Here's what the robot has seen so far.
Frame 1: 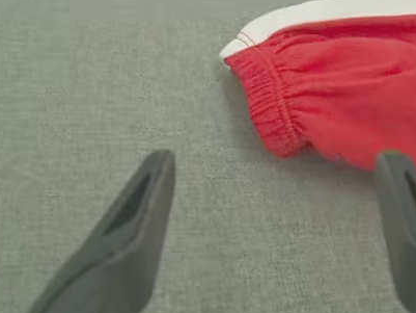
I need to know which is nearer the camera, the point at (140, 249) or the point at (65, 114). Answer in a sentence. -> In the comparison between the point at (140, 249) and the point at (65, 114), the closer to the camera is the point at (140, 249).
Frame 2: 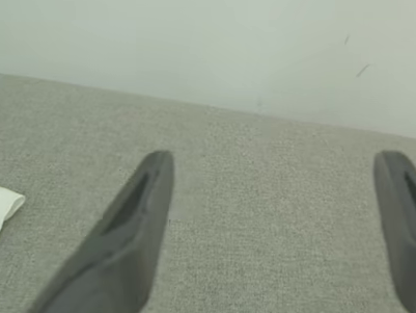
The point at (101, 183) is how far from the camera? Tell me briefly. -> The depth at the point at (101, 183) is 32.2 centimetres.
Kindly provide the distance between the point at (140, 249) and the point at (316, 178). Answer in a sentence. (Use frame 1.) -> The 3D distance between the point at (140, 249) and the point at (316, 178) comes to 15.7 centimetres.
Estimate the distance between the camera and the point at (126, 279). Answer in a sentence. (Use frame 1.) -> From the lens, the point at (126, 279) is about 8.1 centimetres away.
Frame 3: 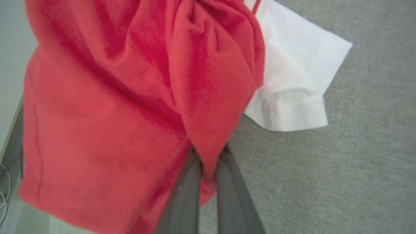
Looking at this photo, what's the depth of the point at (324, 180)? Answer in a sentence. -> From the look of it, the point at (324, 180) is 8.6 centimetres from the camera.
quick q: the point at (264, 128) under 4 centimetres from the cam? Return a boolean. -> false
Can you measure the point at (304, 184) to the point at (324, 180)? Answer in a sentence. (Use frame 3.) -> Between the point at (304, 184) and the point at (324, 180), the distance is 1.0 centimetres.
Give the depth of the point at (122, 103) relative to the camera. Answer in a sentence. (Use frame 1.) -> The camera's distance to the point at (122, 103) comes out to 24.4 centimetres.
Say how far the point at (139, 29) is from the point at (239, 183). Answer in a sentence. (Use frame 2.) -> Taking depth into account, the point at (139, 29) and the point at (239, 183) are 30.8 centimetres apart.
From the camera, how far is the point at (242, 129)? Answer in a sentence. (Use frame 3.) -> The distance between the lens and the point at (242, 129) is 10.4 centimetres.
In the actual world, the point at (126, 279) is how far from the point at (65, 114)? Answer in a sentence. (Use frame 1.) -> Going straight from the point at (126, 279) to the point at (65, 114) covers 16.6 centimetres.
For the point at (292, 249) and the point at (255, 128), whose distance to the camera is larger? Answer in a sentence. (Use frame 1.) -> Between the point at (292, 249) and the point at (255, 128), the object deeper in the scene is the point at (255, 128).
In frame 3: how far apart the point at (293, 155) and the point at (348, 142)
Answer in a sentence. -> Taking depth into account, the point at (293, 155) and the point at (348, 142) are 3.0 centimetres apart.
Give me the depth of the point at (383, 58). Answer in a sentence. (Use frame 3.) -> The estimated depth of the point at (383, 58) from the camera is 8.8 centimetres.
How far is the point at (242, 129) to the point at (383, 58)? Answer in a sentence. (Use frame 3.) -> The point at (242, 129) and the point at (383, 58) sit about 9.1 centimetres from each other.
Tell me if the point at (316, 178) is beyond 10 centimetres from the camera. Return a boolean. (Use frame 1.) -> true
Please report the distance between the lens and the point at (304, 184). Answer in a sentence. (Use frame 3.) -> The camera's distance to the point at (304, 184) comes out to 8.8 centimetres.
